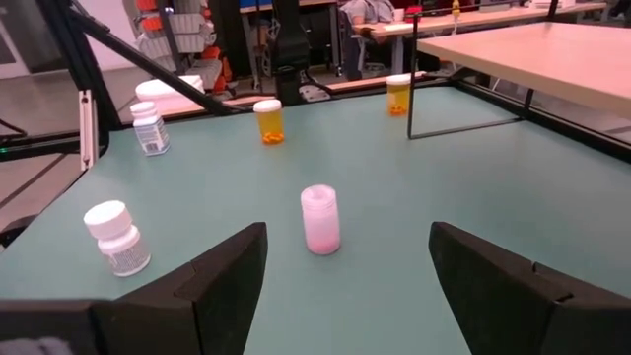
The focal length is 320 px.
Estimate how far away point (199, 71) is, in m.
2.67
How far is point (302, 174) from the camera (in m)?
0.44
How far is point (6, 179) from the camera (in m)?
2.47
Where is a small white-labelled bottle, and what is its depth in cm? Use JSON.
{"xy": [112, 230], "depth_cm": 28.0}
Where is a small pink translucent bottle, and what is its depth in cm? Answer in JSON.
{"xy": [318, 201], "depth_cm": 27.8}
